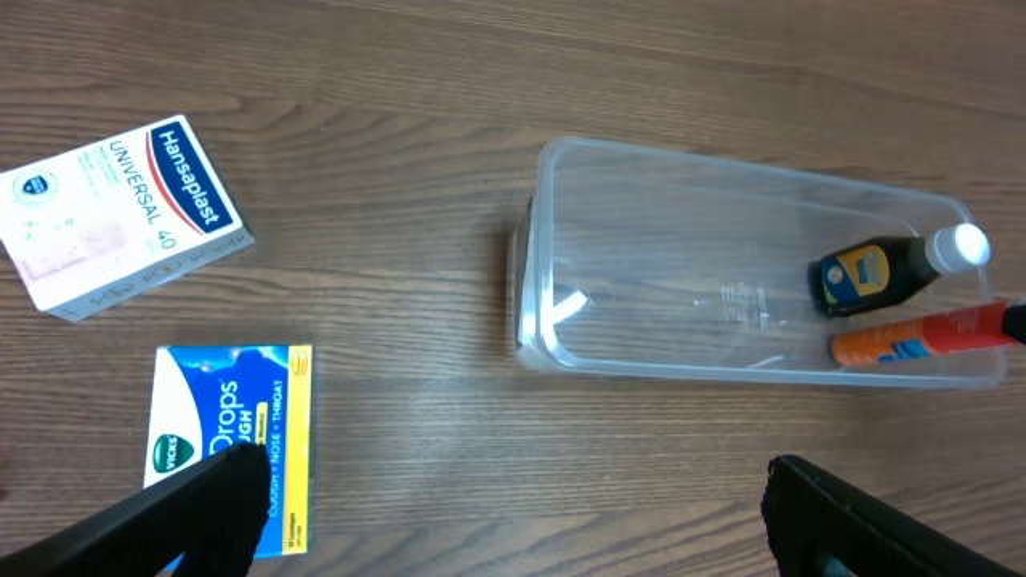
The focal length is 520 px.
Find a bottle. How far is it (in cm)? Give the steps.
Location: (863, 279)
Opposite edges: (892, 238), (907, 297)
Span in pixels = √((907 − 892)² + (297 − 238)²) = 61 px
Actual span ≈ 4.3 cm
Distance from the camera = focal length × actual span ÷ span in pixels = 520 × 4.3 ÷ 61 = 36.7 cm
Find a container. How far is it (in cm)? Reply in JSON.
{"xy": [667, 241], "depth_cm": 41.0}
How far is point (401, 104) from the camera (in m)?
0.383
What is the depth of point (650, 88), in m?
0.446
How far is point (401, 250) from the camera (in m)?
0.356
